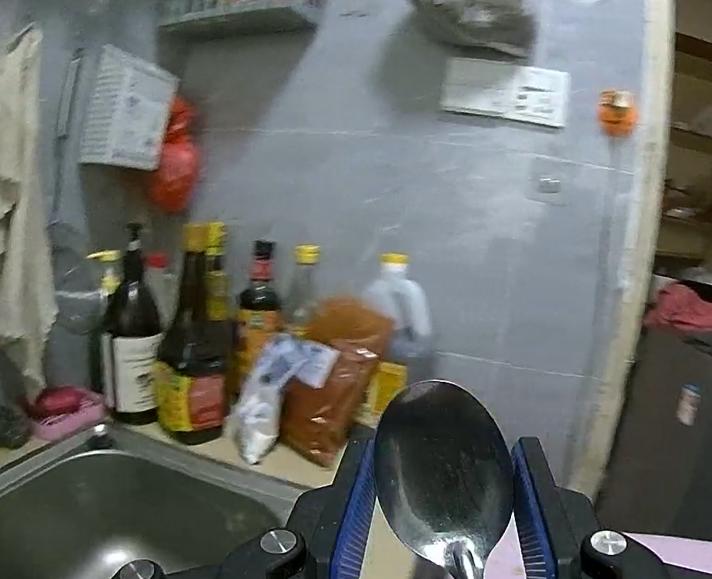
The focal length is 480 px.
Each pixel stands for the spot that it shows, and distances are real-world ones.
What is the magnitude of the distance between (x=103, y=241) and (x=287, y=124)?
334mm

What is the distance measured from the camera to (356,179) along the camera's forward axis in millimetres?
690

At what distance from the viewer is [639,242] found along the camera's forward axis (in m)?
0.594

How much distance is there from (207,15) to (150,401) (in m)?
0.560

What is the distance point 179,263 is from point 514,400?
58.4 cm

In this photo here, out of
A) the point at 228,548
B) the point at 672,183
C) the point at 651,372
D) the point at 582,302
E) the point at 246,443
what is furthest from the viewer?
the point at 672,183

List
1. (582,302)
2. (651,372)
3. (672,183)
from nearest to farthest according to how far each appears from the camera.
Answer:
1. (582,302)
2. (651,372)
3. (672,183)

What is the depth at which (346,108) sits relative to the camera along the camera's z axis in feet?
2.250

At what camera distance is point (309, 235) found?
719 millimetres

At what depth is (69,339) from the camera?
0.597 metres

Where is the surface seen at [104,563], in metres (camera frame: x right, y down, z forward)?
(-0.337, 0.329, 0.474)

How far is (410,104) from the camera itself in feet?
2.153

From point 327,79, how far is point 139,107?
28.5 centimetres

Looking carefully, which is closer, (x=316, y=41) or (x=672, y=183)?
(x=316, y=41)

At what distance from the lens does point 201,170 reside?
766 millimetres

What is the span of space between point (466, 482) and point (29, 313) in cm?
55.3

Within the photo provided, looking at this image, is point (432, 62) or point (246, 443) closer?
point (246, 443)

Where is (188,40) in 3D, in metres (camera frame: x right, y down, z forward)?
(-0.311, -0.438, 0.732)

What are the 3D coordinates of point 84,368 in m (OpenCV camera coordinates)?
(-0.412, 0.105, 0.628)

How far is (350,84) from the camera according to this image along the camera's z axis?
68.1 centimetres

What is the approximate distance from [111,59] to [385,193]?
1.494ft

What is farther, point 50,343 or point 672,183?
point 672,183

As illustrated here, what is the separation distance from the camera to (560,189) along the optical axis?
0.609 meters
